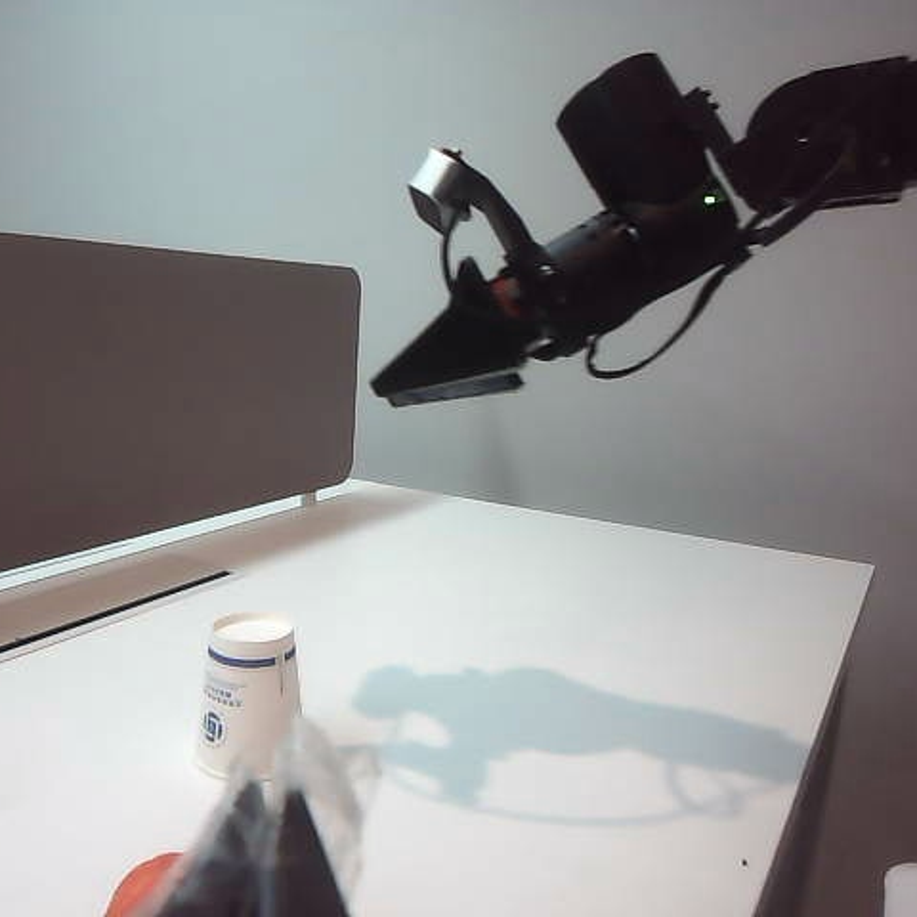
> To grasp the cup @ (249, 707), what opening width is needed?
approximately 6.1 cm
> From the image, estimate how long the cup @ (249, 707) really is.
approximately 9.4 cm
